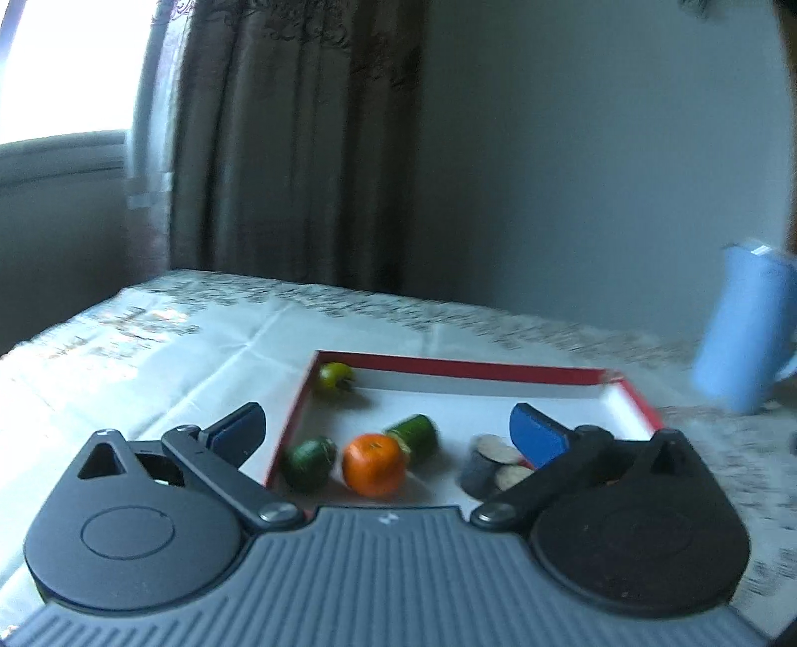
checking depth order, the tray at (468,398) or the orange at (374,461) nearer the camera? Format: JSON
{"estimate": "orange"}
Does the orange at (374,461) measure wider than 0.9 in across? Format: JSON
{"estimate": true}
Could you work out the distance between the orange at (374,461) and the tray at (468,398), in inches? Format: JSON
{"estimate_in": 6.1}
